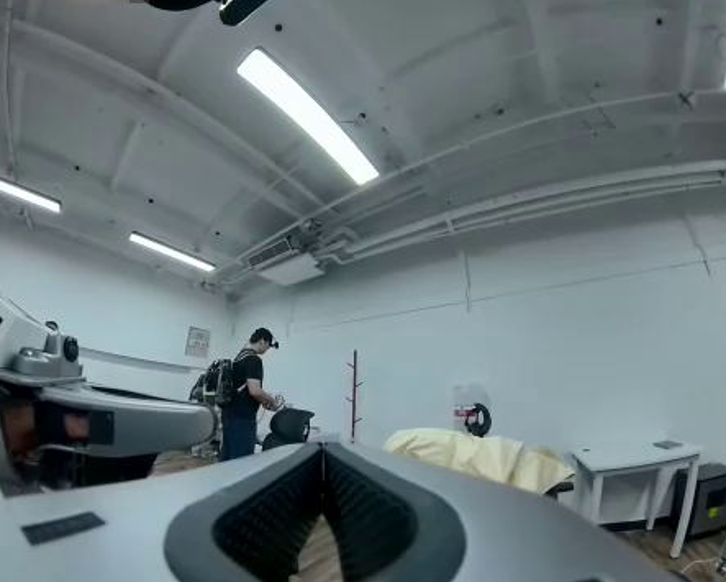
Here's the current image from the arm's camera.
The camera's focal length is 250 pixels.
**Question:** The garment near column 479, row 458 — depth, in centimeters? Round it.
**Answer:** 33 centimeters

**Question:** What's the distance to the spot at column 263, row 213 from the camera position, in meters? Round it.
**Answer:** 3.08 meters

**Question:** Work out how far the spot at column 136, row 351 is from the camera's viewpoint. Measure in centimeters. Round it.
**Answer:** 287 centimeters

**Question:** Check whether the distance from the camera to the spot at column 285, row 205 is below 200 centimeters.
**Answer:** No

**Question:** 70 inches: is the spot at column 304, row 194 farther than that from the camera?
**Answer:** Yes

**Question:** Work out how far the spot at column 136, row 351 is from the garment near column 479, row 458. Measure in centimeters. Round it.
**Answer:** 457 centimeters

